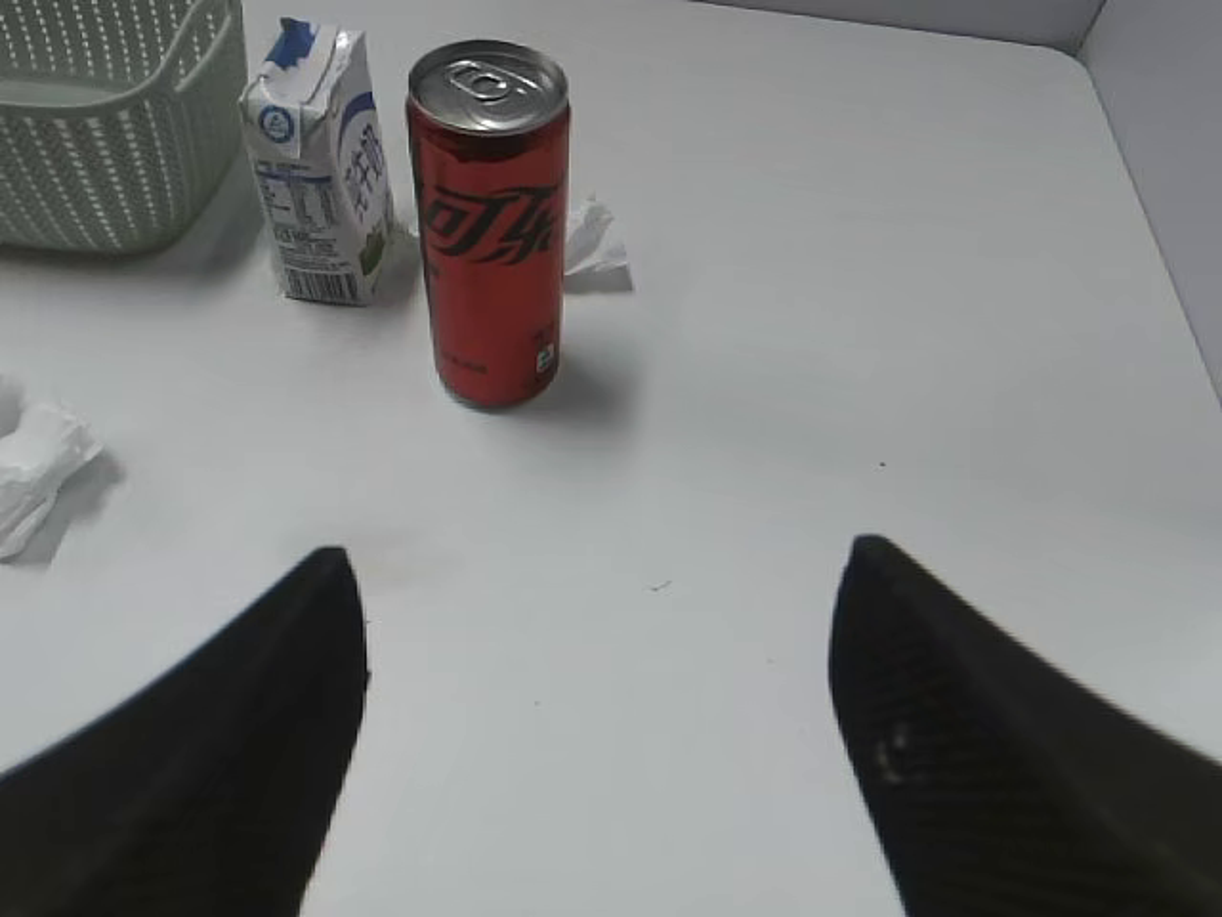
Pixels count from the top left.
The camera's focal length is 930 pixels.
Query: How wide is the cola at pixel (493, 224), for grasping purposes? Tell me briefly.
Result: Best guess: 5.4 cm.
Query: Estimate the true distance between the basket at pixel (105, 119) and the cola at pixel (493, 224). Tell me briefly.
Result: 16.8 cm or so.
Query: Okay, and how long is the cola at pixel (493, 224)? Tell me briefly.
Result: It comes to about 15.0 cm.
